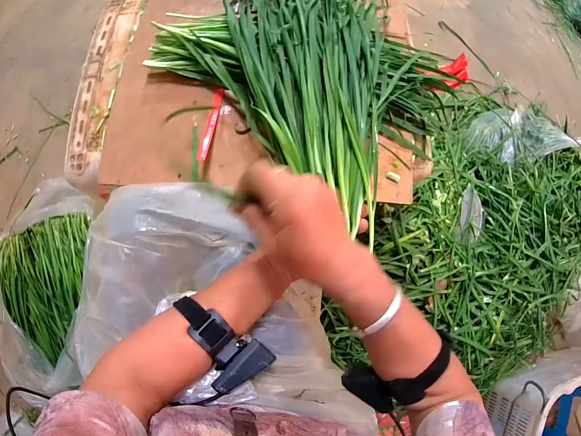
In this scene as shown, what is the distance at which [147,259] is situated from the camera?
1.086ft

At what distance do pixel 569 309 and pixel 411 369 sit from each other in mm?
1117

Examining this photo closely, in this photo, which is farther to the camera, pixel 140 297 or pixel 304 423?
pixel 140 297

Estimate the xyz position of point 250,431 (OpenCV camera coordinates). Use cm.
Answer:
(-3.6, 17.1, 21.8)

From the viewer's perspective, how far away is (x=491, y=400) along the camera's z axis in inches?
27.35

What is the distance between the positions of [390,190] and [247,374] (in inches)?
12.12

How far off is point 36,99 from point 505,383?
1702 mm

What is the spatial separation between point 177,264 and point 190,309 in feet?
0.244

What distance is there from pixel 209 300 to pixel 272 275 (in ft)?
0.237

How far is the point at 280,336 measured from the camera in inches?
14.87

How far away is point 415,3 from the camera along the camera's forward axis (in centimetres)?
94.3

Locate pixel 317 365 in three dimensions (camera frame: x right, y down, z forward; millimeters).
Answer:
(33, 199, 404)

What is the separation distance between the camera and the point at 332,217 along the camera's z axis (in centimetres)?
25.4

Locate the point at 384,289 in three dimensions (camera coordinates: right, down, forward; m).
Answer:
(0.079, 0.061, 0.262)

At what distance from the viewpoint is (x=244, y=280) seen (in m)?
0.321

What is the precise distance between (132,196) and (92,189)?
5.55 inches

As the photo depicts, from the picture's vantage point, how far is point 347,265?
248 millimetres

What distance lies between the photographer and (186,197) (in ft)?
1.168

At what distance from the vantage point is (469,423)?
8.30 inches
